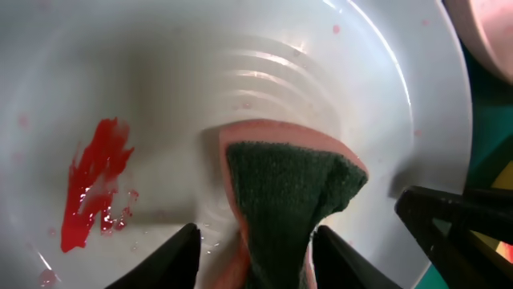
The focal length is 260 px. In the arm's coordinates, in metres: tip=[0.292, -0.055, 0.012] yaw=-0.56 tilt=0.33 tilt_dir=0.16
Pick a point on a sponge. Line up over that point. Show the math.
Sponge: at (294, 173)
Going straight down, the gripper lands at: (254, 237)
Gap right in the image ~ 0.011 m
Gap up in the image ~ 0.028 m
Image right, in the arm's axes = (cos(yaw), sin(yaw)) = (cos(-0.56), sin(-0.56)) = (0.847, -0.531)
Image up, in the arm's axes = (-sin(yaw), cos(yaw)) = (0.531, 0.847)
Move = gap right * image right + gap up * image up = 0.011 * (0.847, -0.531) + 0.028 * (0.531, 0.847) = (0.024, 0.018) m
Target = tip + move = (0.292, -0.055) + (0.024, 0.018) = (0.316, -0.037) m
Distance to move = sqrt(0.024**2 + 0.018**2) = 0.030 m
Already lined up (within 0.02 m)? 0.030 >= 0.02, so no
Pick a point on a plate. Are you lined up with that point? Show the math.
Plate: at (345, 67)
Going straight down, the gripper lands at: (254, 237)
Gap right in the image ~ 0.039 m
Gap up in the image ~ 0.061 m
Image right, in the arm's axes = (cos(yaw), sin(yaw)) = (cos(-0.56), sin(-0.56)) = (0.847, -0.531)
Image up, in the arm's axes = (-sin(yaw), cos(yaw)) = (0.531, 0.847)
Move = gap right * image right + gap up * image up = 0.039 * (0.847, -0.531) + 0.061 * (0.531, 0.847) = (0.065, 0.031) m
Target = tip + move = (0.292, -0.055) + (0.065, 0.031) = (0.357, -0.024) m
Distance to move = sqrt(0.065**2 + 0.031**2) = 0.072 m
Lined up (within 0.02 m)? 0.072 >= 0.02, so no
